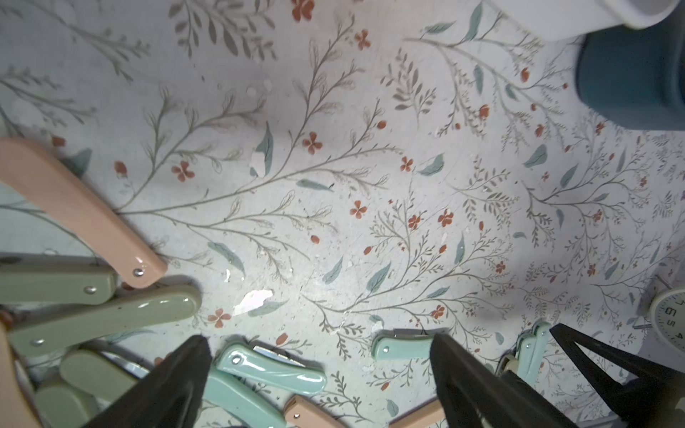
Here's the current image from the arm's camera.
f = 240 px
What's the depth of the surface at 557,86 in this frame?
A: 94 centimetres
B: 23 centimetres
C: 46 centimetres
B: 23 centimetres
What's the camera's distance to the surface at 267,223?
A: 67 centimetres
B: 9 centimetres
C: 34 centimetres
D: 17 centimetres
D: 17 centimetres
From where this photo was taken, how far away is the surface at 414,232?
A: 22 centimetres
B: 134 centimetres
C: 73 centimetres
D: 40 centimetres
A: 22 centimetres
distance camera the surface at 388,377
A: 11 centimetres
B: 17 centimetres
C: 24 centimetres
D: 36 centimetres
C: 24 centimetres
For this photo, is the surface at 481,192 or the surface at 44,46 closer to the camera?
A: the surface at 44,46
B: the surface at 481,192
A: the surface at 44,46
